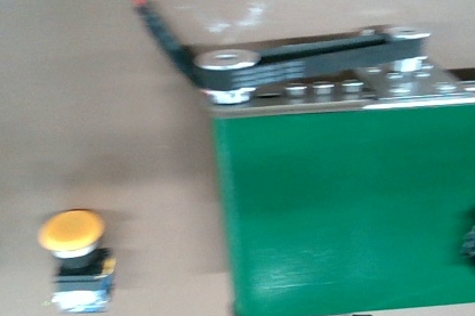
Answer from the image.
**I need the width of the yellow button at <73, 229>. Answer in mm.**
around 43 millimetres

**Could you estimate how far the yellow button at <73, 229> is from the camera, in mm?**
around 309 millimetres

